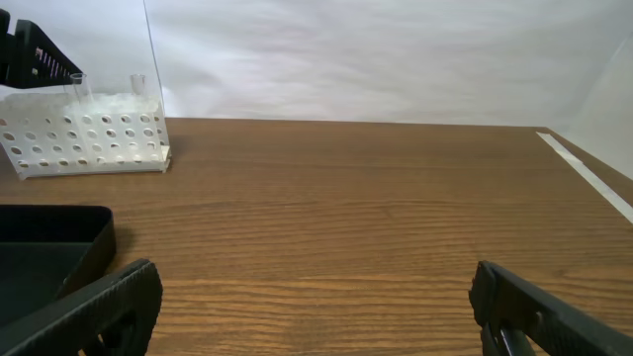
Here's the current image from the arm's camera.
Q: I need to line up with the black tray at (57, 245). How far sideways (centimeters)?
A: left: 26.9 cm
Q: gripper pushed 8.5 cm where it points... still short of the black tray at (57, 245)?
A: yes
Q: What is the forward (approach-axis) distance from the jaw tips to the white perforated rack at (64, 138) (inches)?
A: 10.8 in
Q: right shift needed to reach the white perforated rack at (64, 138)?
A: no
